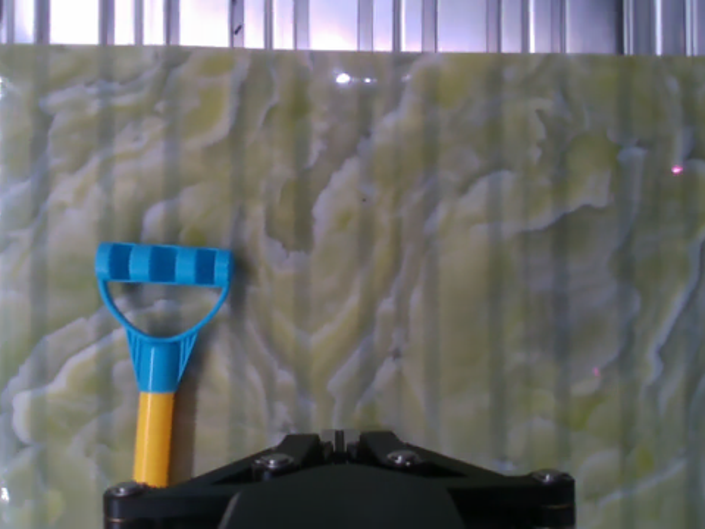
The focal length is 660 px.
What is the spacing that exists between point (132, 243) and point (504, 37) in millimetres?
258

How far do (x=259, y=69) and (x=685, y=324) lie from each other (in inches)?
11.97

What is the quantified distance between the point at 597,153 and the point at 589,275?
2.96 inches

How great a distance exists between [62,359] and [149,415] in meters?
0.07

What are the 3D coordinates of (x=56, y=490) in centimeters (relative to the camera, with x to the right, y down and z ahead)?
(-17.8, 13.6, 40.3)

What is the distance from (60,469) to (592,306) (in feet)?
1.11

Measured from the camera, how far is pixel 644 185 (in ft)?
1.34

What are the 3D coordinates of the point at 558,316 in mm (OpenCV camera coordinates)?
(127, 32, 408)

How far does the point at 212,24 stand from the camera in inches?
16.02

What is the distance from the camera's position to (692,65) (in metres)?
0.41

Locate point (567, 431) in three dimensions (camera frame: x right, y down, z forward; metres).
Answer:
(0.131, 0.102, 0.408)

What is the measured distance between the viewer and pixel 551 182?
0.41 meters

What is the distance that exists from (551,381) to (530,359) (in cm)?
1.8

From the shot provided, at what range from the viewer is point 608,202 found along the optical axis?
1.341ft

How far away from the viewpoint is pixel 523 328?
408 millimetres

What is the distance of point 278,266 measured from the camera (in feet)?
1.33

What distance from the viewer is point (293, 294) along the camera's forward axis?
0.41 metres

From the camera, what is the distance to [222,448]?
404 millimetres
